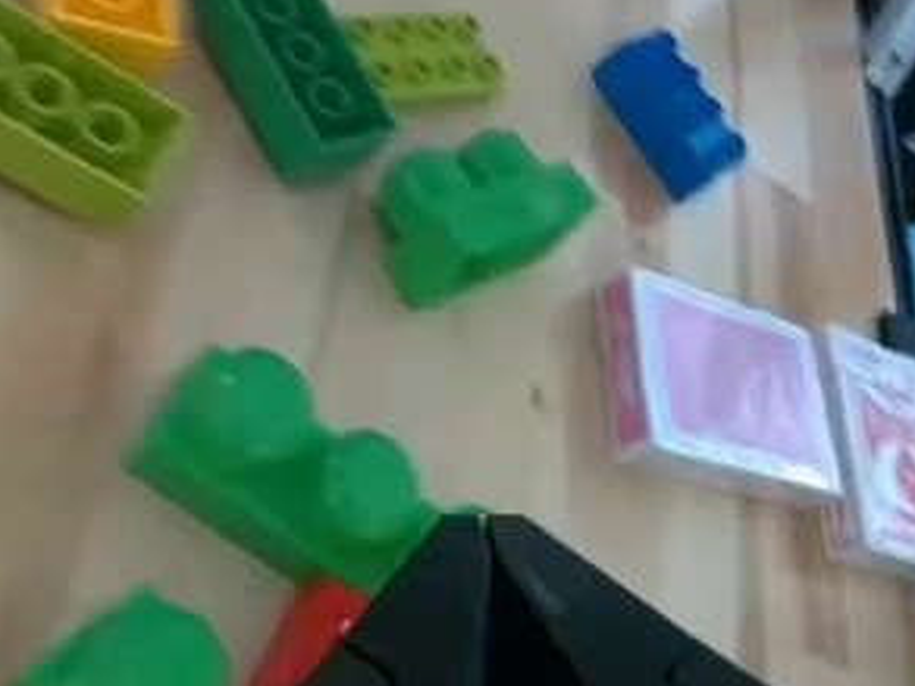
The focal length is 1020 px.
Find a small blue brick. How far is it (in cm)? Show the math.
Pixel: (662, 104)
Endpoints: (625, 46), (713, 179)
Apparent span = sqrt((713 - 625)**2 + (179 - 46)**2) = 159 px
Actual span ~ 6.2 cm
Depth = focal length * actual span / apparent span = 1020 * 6.2 / 159 = 39.8 cm
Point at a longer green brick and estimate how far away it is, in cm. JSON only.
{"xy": [264, 26], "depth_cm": 28.8}
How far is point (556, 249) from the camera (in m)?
0.35
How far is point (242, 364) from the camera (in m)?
0.22
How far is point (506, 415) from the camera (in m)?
0.31
